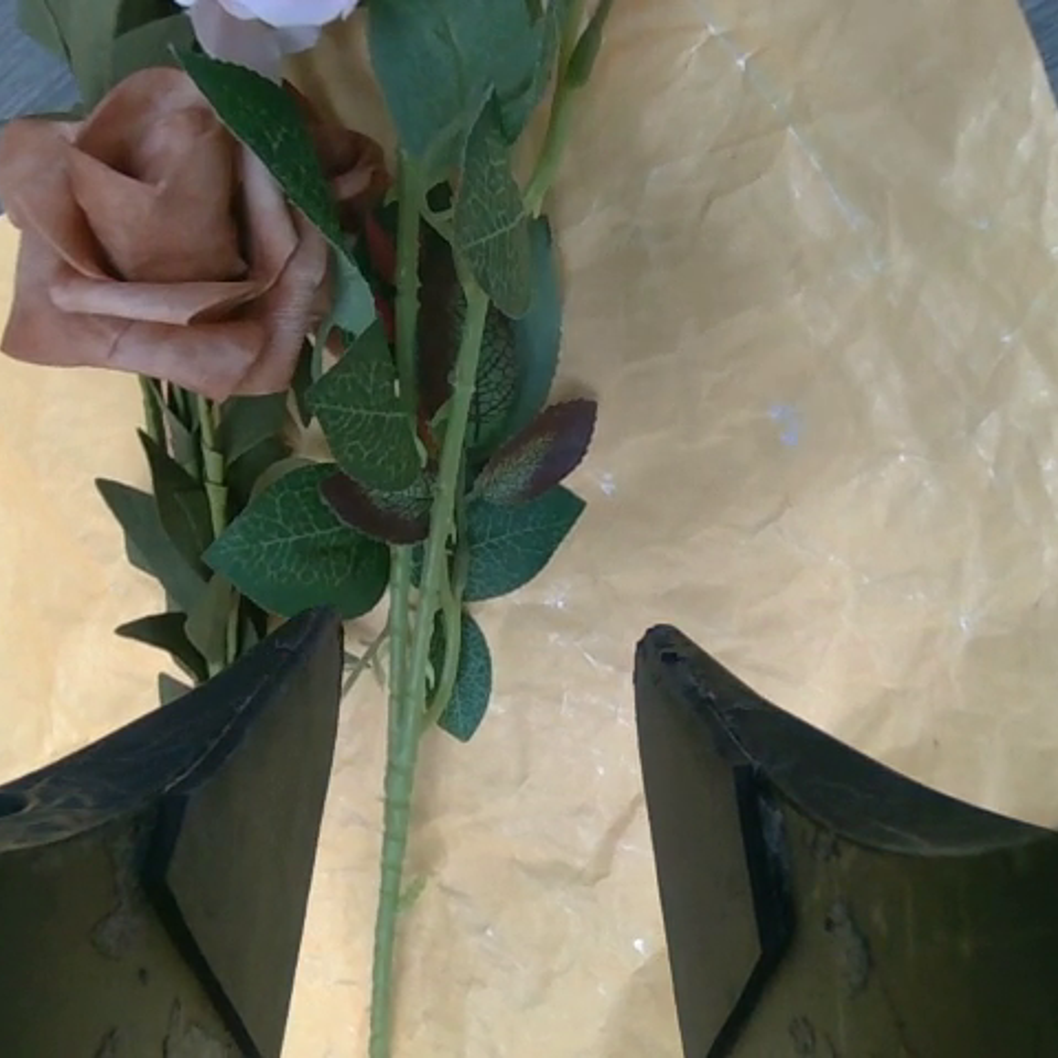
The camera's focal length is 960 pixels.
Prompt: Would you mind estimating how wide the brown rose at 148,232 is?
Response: 1.9 inches

